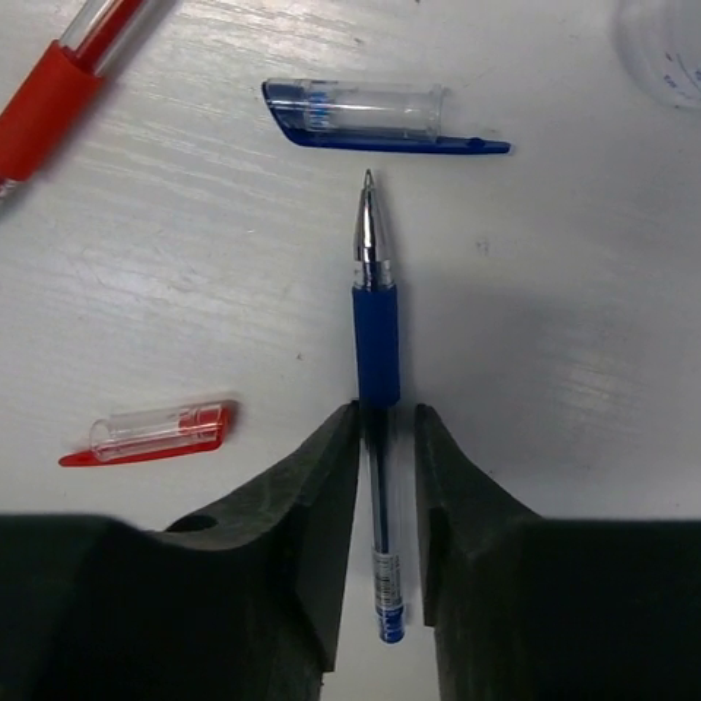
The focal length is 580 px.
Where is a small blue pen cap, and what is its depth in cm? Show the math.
Pixel: (317, 113)
Edges: (385, 150), (388, 84)
Apparent span = sqrt((388 - 385)**2 + (150 - 84)**2) = 66 px
Real span ~ 1.3 cm
Depth = focal length * real span / apparent span = 580 * 1.3 / 66 = 11.4 cm
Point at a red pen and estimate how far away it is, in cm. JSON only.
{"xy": [64, 81], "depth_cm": 11.3}
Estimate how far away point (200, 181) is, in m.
0.126
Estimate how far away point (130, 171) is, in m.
0.126
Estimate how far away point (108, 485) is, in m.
0.160
